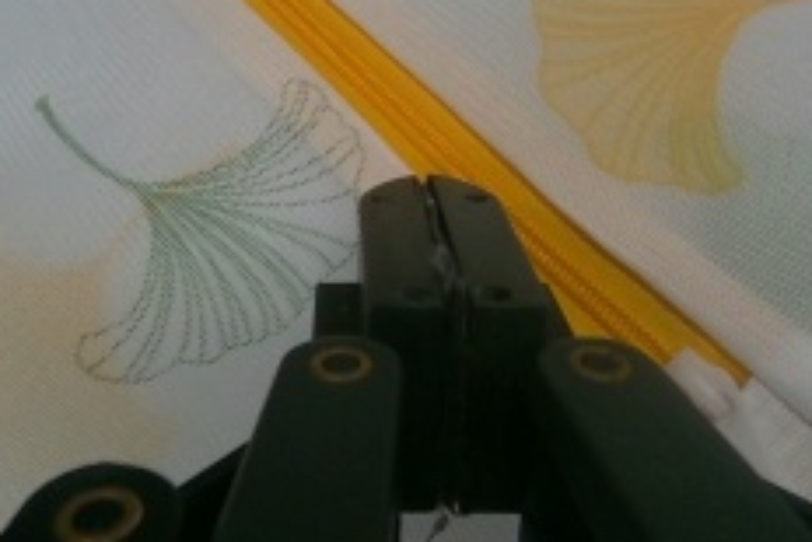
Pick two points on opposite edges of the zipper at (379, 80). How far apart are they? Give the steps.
True span ≈ 1.1 cm
Opposite edges: (353, 109), (398, 60)
Span in the image = sqrt((398 - 353)^2 + (109 - 60)^2) = 67 px
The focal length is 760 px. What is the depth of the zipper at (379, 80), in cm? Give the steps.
Depth = focal length * true span / span in the image = 760 * 1.1 / 67 = 12.5 cm
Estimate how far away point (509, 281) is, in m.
0.077
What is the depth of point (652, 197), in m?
0.107
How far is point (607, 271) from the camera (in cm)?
10.4
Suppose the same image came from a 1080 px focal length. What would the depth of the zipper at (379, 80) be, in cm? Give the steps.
Depth = focal length * true span / span in the image = 1080 * 1.1 / 67 = 17.7 cm
